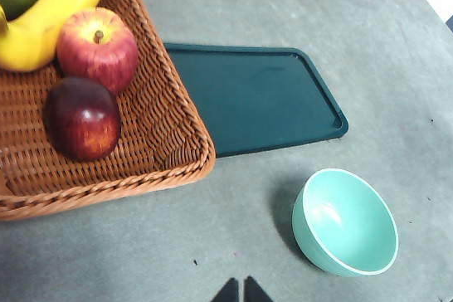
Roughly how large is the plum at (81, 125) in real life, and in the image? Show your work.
Actual size: about 6.7 cm
Edges: (75, 77), (87, 161)
Size in the image = sqrt((87 - 75)^2 + (161 - 77)^2) = 85 px
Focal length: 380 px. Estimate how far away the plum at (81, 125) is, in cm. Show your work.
Distance from the camera = focal length * actual size / size in the image = 380 * 6.7 / 85 = 30.0 cm
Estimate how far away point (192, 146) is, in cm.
34.4
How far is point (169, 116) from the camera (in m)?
0.36
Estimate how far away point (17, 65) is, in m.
0.31
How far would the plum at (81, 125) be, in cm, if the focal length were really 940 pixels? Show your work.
Distance from the camera = focal length * actual size / size in the image = 940 * 6.7 / 85 = 74.1 cm
